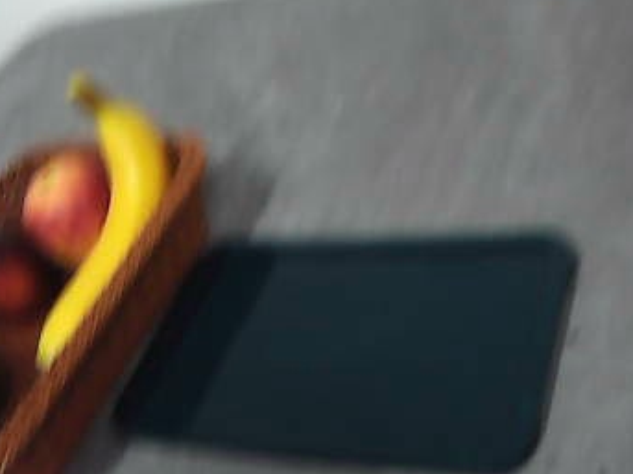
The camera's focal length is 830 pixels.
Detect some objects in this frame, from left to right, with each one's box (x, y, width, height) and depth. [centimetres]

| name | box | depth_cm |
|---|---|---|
| red apple | [22, 149, 89, 120] | 56.1 |
| yellow banana | [37, 74, 131, 295] | 54.8 |
| black tray | [116, 234, 462, 240] | 45.8 |

